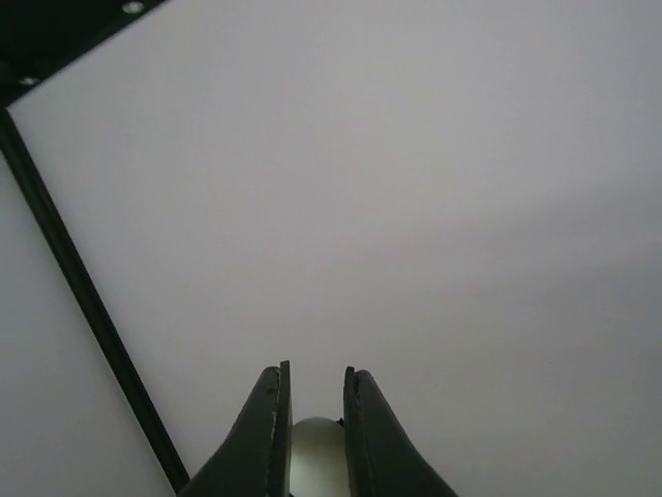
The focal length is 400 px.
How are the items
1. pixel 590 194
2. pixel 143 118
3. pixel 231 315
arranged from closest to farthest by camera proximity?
1. pixel 590 194
2. pixel 143 118
3. pixel 231 315

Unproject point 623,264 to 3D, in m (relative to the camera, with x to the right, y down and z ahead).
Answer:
(0.309, 0.017, 0.419)

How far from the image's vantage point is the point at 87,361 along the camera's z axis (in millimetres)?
776

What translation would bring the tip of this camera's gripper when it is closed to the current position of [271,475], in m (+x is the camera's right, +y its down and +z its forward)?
(-0.010, -0.001, -0.037)

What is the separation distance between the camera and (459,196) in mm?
458

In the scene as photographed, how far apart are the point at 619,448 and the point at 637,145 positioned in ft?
1.199

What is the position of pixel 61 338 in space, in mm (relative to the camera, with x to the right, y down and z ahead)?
(-497, 166, 743)

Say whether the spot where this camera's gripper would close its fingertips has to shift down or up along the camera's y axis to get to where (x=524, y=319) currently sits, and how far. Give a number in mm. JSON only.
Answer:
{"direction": "down", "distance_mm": 50}

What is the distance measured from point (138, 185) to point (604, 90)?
0.628m

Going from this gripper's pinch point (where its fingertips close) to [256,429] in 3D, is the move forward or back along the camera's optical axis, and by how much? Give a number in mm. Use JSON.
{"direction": "back", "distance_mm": 31}

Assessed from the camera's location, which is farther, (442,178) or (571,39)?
(442,178)

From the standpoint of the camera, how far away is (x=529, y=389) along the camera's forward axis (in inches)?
19.99

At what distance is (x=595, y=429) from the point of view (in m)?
0.492

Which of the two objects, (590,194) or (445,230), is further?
(445,230)

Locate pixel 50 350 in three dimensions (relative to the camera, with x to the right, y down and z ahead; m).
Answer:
(-0.506, 0.185, 0.724)

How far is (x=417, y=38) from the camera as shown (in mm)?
418

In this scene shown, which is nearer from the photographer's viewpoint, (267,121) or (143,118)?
(267,121)

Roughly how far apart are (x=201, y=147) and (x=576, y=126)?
46.2cm

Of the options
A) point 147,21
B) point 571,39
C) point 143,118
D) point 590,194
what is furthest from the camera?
point 143,118

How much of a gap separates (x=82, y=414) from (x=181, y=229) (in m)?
0.427

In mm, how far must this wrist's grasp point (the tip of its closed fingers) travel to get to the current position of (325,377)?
563

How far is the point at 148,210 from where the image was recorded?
65.6 cm

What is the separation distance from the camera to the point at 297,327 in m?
0.619

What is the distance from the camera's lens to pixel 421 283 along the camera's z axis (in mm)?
515

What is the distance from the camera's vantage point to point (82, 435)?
745 mm

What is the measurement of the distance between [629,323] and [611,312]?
2.2 cm

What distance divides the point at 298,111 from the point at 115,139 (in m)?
0.327
